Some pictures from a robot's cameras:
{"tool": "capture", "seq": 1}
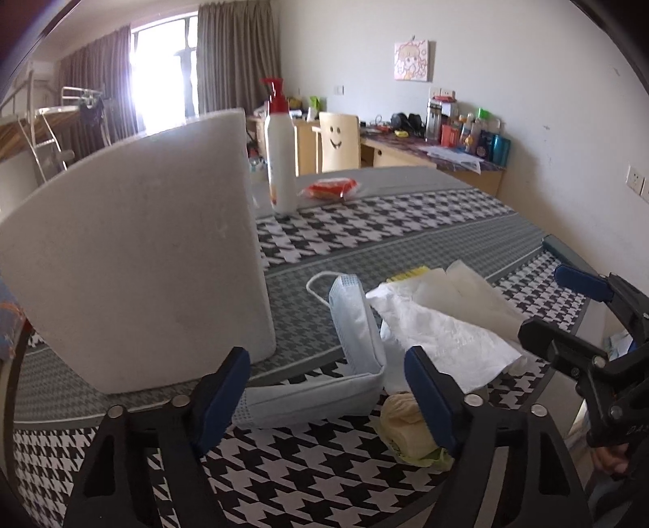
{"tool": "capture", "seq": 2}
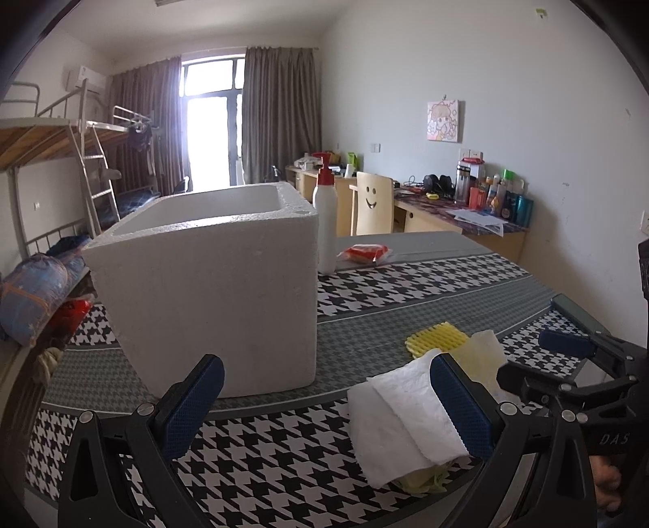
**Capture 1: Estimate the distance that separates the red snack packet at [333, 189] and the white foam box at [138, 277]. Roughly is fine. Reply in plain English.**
The segment joining the red snack packet at [333, 189] and the white foam box at [138, 277] has a length of 334 millimetres.

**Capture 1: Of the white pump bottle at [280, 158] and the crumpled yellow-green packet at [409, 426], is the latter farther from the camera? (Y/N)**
N

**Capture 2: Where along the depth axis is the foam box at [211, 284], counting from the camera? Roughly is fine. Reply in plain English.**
Looking through the camera, the foam box at [211, 284] is about 147 millimetres away.

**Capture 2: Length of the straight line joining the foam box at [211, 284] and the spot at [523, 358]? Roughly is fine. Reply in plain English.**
The actual distance between the foam box at [211, 284] and the spot at [523, 358] is close to 353 millimetres.

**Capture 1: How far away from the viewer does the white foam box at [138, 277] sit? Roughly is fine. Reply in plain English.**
Relative to the camera, the white foam box at [138, 277] sits at a depth of 94 millimetres.

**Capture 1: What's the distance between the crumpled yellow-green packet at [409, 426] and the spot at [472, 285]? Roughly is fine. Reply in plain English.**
A string stretched from the crumpled yellow-green packet at [409, 426] to the spot at [472, 285] would measure 131 millimetres.

